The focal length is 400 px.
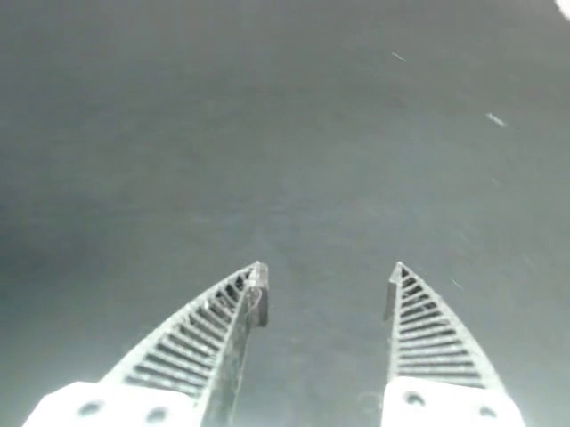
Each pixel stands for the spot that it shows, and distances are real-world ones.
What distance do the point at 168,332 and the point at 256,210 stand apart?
0.748 ft

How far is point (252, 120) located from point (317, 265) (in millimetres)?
136

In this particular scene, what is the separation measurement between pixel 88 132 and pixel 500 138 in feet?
1.193

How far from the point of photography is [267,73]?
1.208 feet

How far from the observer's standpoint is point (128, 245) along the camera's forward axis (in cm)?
29.6

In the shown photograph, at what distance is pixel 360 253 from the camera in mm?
321

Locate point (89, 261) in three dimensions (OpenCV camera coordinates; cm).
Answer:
(-13.5, 3.8, 28.7)

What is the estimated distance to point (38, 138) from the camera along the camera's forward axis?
0.313m

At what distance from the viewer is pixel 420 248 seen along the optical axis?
33.0cm

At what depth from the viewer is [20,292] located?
0.273 metres

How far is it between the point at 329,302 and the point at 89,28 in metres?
0.310

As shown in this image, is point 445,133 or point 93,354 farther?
point 445,133

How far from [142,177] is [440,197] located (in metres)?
0.248

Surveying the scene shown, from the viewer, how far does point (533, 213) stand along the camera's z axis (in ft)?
1.175

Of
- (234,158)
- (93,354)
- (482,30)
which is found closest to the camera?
(93,354)

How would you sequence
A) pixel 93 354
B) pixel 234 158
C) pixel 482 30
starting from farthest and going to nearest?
pixel 482 30 → pixel 234 158 → pixel 93 354

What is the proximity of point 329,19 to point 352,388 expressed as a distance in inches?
13.19

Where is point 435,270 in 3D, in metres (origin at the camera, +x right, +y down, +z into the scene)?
(0.124, 0.050, 0.325)

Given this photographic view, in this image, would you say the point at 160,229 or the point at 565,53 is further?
the point at 565,53

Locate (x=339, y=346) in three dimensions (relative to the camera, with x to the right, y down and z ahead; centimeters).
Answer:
(4.3, 10.1, 29.4)

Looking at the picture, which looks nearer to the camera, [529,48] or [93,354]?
[93,354]

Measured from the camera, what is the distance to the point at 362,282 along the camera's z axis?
31.3 centimetres

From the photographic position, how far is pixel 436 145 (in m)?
0.369
